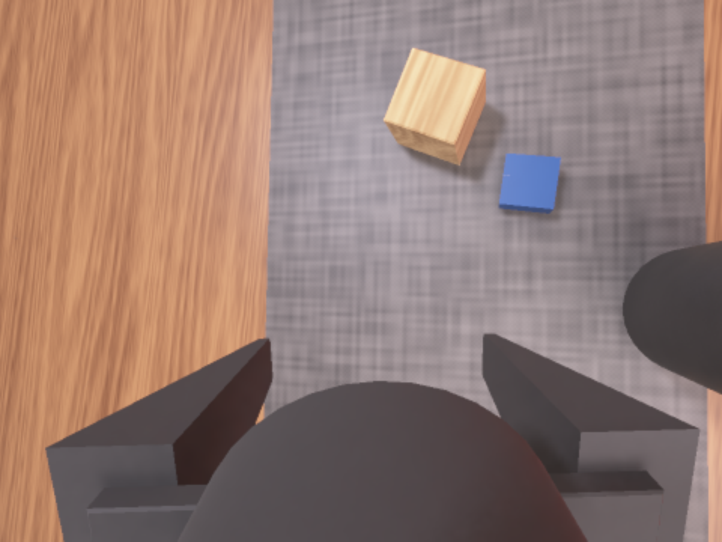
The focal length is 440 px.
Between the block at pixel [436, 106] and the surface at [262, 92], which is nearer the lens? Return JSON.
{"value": "block at pixel [436, 106]"}

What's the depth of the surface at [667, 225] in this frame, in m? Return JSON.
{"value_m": 0.229}

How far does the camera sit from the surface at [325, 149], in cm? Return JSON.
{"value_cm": 28.6}

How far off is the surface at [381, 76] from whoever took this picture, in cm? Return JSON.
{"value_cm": 27.7}

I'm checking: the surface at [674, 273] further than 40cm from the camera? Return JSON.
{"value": false}

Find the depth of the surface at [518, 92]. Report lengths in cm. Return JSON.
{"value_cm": 25.3}

